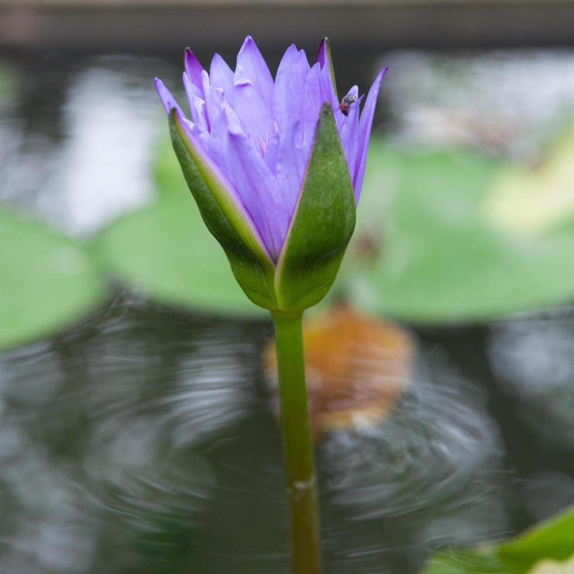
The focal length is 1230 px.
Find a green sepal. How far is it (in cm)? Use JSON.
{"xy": [317, 223], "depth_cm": 31.6}
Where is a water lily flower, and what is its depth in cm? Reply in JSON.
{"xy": [275, 167], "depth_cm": 31.9}
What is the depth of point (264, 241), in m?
0.325
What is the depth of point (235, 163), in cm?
31.3
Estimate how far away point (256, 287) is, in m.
0.336
